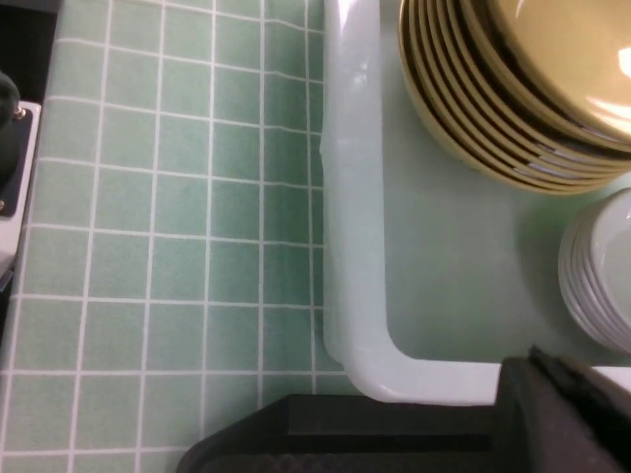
Q1. What's the depth to the point at (453, 309) (centimeters)? Reply in plain English.
A1. The distance between the camera and the point at (453, 309) comes out to 47.1 cm.

Q2. Looking at this photo, is the point at (518, 342) farther from the camera than the point at (288, 416)?
A2. Yes.

Q3. Which of these two is further from the camera: the point at (288, 194), the point at (14, 337)? Reply in plain English.
A3. In this photo, of the point at (288, 194) and the point at (14, 337), the more distant one is the point at (288, 194).

